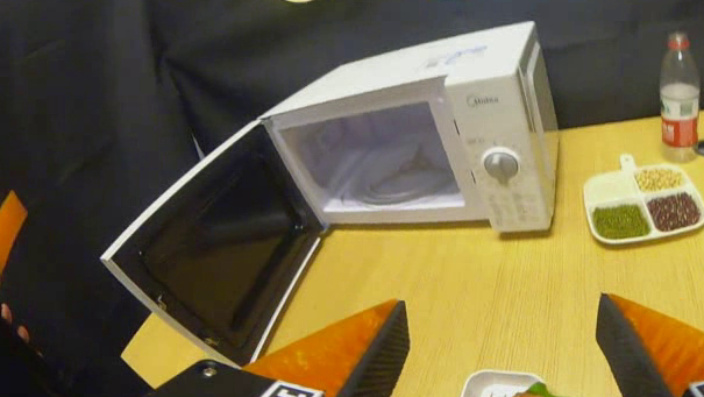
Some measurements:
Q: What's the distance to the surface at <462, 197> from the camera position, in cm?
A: Depth: 51.9 centimetres.
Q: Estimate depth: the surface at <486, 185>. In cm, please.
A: Maybe 43.2 centimetres.
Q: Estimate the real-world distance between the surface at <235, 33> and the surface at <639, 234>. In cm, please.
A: About 104.6 centimetres.
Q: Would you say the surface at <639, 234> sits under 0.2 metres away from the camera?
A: Nope.
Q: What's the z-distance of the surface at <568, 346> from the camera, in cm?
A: It's 29.4 centimetres away.
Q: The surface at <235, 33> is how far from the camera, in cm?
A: Approximately 91.7 centimetres.
